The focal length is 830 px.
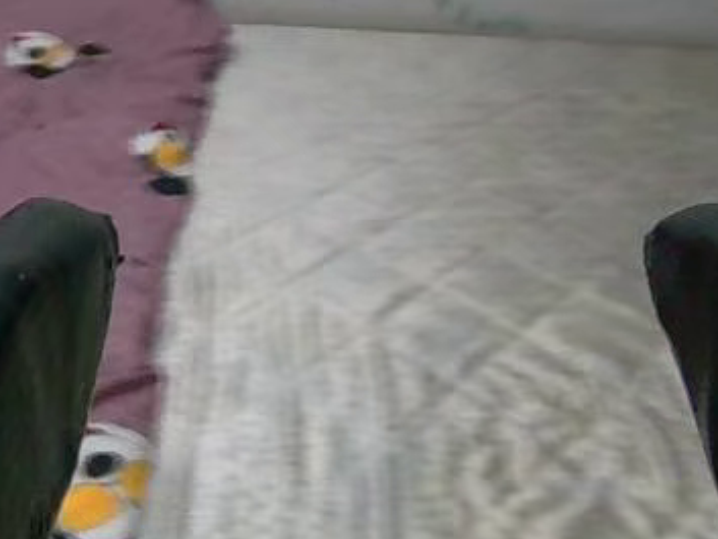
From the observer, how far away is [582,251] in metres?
0.864

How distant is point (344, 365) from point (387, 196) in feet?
0.914

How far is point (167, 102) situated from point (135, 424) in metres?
0.515

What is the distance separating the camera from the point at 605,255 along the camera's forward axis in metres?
0.864

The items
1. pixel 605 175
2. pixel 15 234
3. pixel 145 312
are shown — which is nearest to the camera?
pixel 15 234

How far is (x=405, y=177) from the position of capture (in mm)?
961

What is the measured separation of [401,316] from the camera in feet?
2.481

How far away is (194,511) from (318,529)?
0.084m

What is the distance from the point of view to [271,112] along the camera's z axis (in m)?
1.068

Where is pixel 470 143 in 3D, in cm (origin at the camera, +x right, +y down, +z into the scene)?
(14.1, -16.0, 104.3)

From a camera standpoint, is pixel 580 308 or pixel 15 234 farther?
pixel 580 308

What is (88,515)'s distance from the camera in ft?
1.766

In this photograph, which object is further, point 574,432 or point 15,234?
point 574,432

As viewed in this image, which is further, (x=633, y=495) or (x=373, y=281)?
(x=373, y=281)

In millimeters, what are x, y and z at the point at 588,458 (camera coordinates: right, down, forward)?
(170, 138, 641)

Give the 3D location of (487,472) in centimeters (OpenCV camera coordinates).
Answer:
(9.2, 14.5, 62.2)

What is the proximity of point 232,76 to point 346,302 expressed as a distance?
0.524m

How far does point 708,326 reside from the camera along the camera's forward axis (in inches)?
3.67

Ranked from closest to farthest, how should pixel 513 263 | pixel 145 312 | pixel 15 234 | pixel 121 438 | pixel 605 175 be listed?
pixel 15 234 < pixel 121 438 < pixel 145 312 < pixel 513 263 < pixel 605 175

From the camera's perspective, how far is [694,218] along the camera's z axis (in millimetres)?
99

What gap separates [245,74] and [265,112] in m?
0.134

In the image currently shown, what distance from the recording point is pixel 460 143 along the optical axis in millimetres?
1041

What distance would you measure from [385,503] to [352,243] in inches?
12.35
